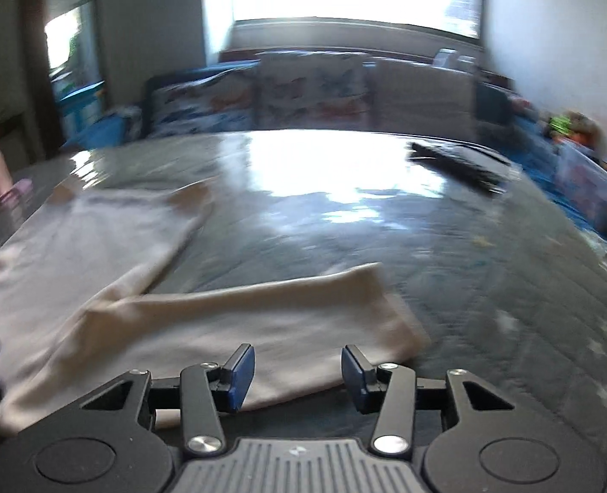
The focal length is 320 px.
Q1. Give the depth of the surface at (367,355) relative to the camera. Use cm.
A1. It's about 18.8 cm away.

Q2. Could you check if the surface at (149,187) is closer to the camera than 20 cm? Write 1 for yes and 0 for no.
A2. 0

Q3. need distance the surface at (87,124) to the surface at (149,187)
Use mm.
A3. Approximately 3463 mm.

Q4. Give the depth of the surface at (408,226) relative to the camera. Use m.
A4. The camera is 0.309 m from the surface at (408,226).

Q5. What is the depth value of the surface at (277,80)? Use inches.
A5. Close to 62.2 in.

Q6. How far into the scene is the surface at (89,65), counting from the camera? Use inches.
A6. 115.9 in from the camera.

